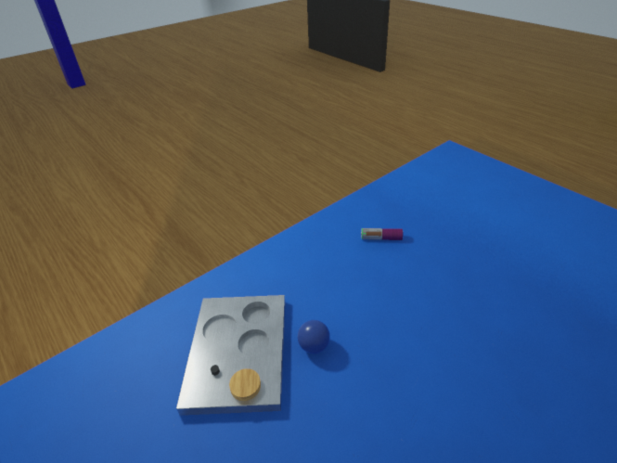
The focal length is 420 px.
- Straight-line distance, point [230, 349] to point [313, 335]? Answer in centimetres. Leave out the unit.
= 10
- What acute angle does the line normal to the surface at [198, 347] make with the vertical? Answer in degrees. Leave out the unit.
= 0
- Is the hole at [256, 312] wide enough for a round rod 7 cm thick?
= No
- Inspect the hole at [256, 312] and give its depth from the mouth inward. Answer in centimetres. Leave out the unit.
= 1
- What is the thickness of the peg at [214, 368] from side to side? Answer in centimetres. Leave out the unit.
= 1
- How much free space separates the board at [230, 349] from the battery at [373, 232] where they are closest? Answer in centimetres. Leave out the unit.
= 17
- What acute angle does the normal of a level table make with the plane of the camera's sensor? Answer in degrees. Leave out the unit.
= 40
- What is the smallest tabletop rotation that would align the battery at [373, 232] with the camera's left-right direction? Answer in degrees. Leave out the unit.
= 5
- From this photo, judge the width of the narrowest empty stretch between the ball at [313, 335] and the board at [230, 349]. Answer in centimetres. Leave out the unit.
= 2
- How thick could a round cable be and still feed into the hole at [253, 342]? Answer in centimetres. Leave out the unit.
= 4
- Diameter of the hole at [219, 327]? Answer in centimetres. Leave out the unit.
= 4
